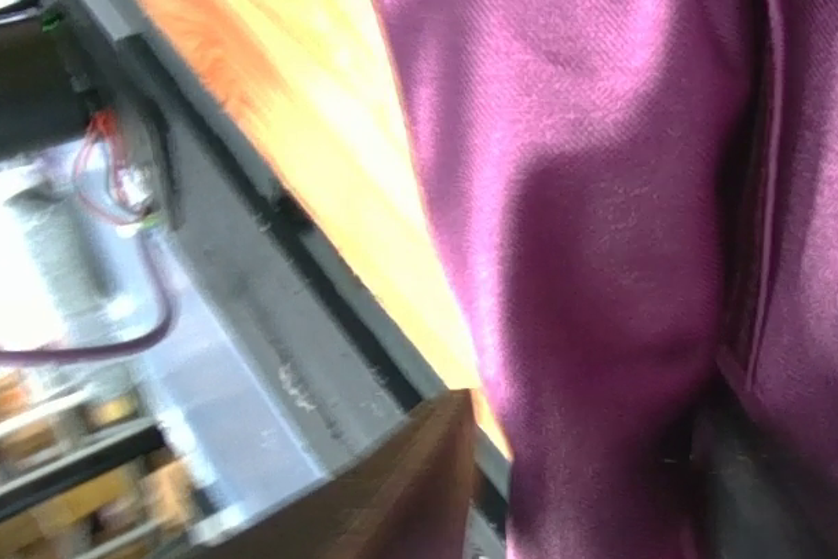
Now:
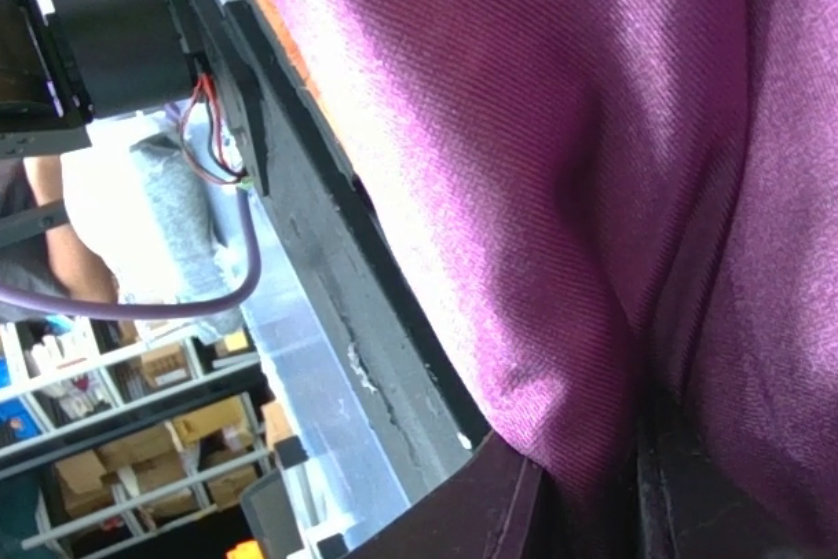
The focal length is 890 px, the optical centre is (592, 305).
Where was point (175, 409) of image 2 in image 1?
[50, 489]
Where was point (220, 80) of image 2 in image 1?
[121, 115]
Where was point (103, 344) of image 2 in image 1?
out of view
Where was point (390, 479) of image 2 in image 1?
hidden
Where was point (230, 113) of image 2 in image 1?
[133, 148]
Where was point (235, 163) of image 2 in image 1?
[138, 200]
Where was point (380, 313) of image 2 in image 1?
[317, 327]
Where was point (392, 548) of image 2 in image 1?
on the gripper
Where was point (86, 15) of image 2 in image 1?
out of view
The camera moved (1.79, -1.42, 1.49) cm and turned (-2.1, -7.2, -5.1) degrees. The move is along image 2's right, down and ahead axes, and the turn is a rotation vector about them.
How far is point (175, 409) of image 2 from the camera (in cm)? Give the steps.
In image 1: (50, 489)
Lens distortion: small
Corrected for the turn = (50, 489) rotated by (2.1, 7.2, 5.1) degrees = (184, 404)
Disparity in x = 184 - 175 = 9 px, too small to triangulate
Estimated depth ~ 476.6 cm
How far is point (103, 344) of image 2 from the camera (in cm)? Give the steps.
In image 1: out of view, so can't triangulate
Estimated depth ~ 437.1 cm
